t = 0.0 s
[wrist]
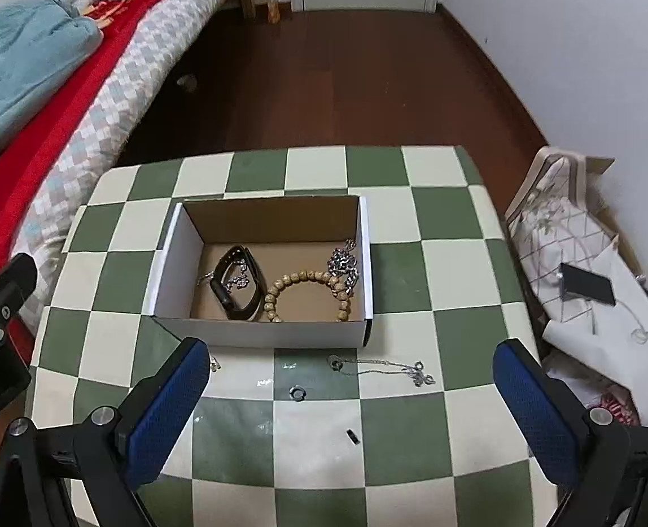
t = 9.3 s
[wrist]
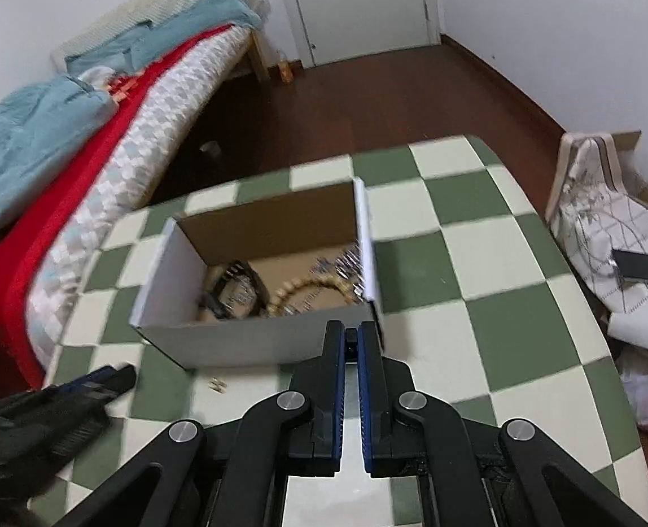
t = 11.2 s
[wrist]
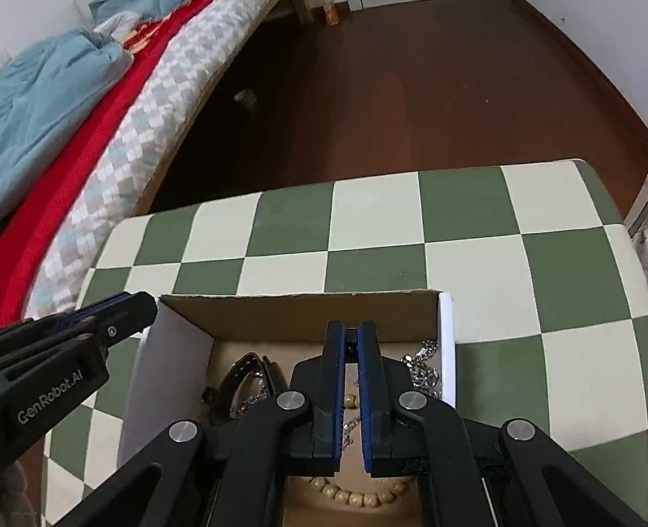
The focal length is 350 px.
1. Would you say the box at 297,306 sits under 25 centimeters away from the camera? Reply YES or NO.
YES.
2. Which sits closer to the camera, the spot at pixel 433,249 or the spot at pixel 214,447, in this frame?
The spot at pixel 214,447.
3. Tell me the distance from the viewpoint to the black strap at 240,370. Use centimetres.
23.0 centimeters.
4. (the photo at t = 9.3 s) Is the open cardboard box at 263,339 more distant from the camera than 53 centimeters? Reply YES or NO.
NO.
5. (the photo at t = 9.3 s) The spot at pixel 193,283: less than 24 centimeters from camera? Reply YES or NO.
NO.
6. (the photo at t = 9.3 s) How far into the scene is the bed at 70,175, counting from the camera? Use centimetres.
59.4 centimeters.
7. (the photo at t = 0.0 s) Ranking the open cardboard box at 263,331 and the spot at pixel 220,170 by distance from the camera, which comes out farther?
The spot at pixel 220,170.
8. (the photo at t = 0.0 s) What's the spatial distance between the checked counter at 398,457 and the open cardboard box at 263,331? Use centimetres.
16.0 centimeters.
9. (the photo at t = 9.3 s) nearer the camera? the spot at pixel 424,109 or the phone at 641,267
The phone at 641,267.
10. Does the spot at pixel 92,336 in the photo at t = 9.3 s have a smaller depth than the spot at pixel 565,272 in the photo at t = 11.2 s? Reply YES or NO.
NO.
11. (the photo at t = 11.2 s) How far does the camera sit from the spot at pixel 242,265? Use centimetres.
30.2 centimeters.
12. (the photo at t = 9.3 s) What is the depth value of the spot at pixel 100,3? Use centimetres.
149.0 centimeters.
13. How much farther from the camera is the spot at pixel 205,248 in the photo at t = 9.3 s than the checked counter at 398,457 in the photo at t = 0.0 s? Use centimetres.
7.6 centimeters.
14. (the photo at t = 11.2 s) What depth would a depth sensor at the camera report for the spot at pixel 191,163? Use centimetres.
124.1 centimeters.
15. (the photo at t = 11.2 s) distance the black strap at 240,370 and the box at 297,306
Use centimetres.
7.6 centimeters.
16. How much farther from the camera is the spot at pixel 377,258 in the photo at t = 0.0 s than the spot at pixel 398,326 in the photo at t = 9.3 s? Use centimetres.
9.8 centimeters.
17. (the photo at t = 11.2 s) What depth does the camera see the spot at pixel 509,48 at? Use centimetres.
111.1 centimeters.
